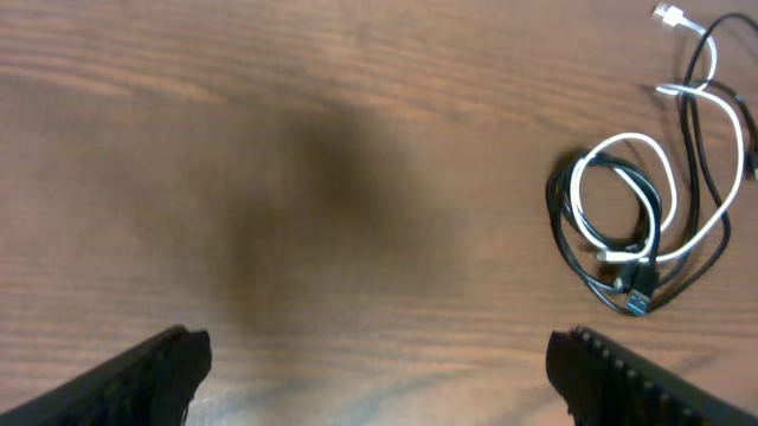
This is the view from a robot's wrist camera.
* **the black plug @ (x=646, y=277) depth from viewpoint:** 27.5 cm.
* **the black plug @ (x=646, y=277) side-to-side offset:** Right: 19.1 cm.
